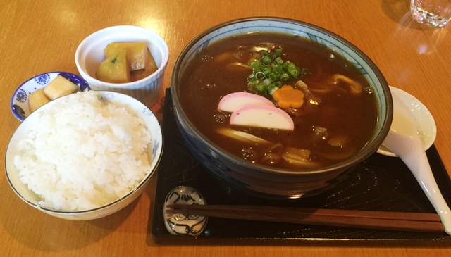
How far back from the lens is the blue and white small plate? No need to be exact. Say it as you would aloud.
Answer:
forty-five centimetres
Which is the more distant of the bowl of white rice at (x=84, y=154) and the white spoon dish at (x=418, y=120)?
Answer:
the white spoon dish
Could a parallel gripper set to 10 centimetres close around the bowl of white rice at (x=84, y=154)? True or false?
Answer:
false
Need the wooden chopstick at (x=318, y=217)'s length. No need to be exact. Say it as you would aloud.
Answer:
twenty-two centimetres
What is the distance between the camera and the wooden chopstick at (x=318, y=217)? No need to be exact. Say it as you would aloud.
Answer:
thirty-seven centimetres
